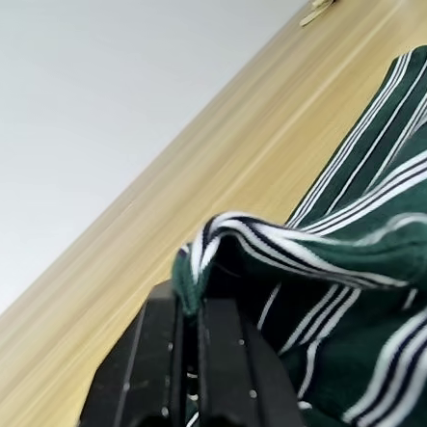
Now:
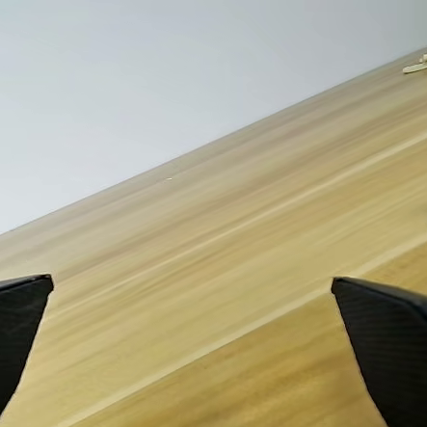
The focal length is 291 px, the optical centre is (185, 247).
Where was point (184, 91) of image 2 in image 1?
[117, 120]
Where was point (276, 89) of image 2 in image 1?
[199, 85]
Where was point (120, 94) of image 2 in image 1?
[61, 147]
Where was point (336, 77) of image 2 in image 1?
[249, 53]
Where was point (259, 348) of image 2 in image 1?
hidden
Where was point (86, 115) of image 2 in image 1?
[37, 177]
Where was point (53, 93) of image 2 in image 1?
[0, 169]
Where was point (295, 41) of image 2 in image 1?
[198, 38]
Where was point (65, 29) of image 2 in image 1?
out of view
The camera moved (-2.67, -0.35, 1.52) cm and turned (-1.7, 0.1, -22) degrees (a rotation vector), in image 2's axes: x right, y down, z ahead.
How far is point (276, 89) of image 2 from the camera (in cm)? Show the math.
Same point in image 1: (199, 85)
Lens distortion: small
With the camera's turn undone = (199, 85) rotated by (1.7, -0.1, 22) degrees = (261, 91)
Disparity in x = 261 - 276 = -15 px
Pixels from centre = 261 - 185 = 76 px
Depth = (focal length * move right - pixels from centre * move ahead) / disparity = (291 * (-2.67) - 76 * 1.52) / (-15) = (-776.97 - 115.52) / (-15) = -892.49 / (-15) = 59.5 cm
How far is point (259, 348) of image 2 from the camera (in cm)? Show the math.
Same point in image 1: hidden, so can't triangulate
Depth ≈ 14.0 cm
